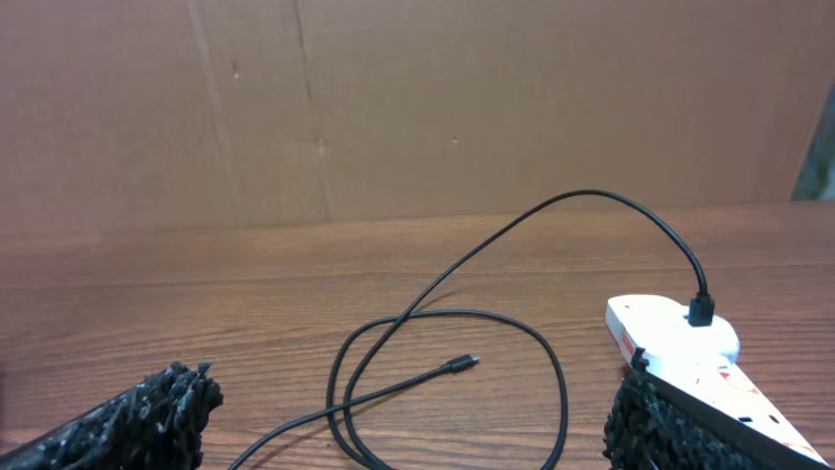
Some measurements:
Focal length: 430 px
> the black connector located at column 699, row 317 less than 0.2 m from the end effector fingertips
no
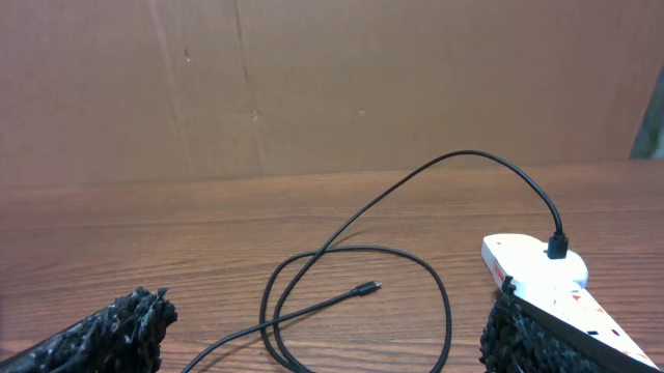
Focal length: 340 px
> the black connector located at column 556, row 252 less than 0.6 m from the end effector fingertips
yes
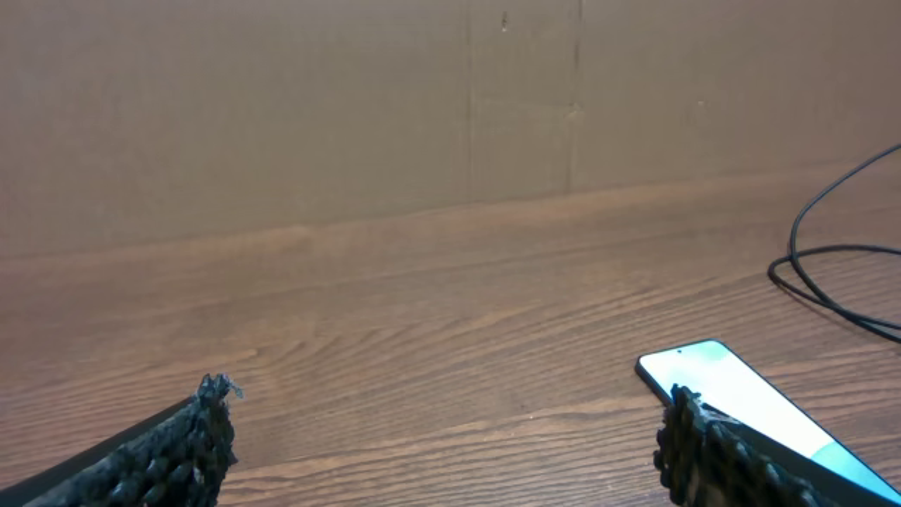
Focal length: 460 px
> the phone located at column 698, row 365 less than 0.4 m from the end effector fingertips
yes
